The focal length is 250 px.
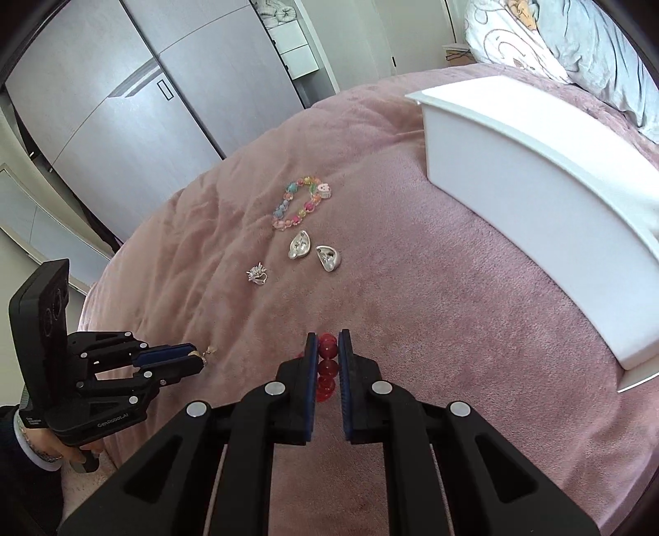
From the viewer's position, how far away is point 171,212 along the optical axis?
14.43 inches

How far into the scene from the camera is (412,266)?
0.638 feet

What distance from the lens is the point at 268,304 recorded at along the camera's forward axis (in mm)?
225

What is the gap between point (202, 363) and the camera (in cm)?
18.4

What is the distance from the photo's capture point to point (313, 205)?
0.261 m

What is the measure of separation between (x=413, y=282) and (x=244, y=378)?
0.516 ft

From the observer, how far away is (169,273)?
11.38 inches

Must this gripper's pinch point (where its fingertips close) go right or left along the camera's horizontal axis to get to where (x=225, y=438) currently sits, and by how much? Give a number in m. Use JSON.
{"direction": "left", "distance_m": 0.034}

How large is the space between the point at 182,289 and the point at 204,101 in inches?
53.15

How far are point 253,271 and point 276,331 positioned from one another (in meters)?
0.068

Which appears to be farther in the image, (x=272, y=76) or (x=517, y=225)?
(x=272, y=76)

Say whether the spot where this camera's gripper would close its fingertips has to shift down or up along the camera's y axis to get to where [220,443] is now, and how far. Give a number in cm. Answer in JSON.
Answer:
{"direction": "down", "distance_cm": 1.8}

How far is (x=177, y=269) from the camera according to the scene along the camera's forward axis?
11.32 inches

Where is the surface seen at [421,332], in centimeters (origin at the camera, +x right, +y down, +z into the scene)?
(6.4, 4.0, 16.5)

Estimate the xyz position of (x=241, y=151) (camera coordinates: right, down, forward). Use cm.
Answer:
(-15.2, -21.5, 38.7)

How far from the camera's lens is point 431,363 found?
151 mm

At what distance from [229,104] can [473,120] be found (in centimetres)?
147.8

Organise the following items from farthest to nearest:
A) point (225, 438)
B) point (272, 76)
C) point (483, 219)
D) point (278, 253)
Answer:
point (272, 76) > point (278, 253) > point (483, 219) > point (225, 438)

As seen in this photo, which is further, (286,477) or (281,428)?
(286,477)

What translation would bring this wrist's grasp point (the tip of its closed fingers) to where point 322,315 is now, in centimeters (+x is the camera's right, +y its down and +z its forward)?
(-0.7, -0.4, 7.0)

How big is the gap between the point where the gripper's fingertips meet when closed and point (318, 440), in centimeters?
7.8

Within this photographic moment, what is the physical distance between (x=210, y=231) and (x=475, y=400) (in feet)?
1.100

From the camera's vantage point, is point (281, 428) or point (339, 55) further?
point (339, 55)

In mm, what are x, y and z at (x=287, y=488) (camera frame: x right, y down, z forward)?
(-29, 149, 128)

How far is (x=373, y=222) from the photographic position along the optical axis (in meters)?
0.228

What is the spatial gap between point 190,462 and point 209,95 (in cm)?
156.7

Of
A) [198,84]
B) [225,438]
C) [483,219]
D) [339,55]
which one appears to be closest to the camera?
[225,438]
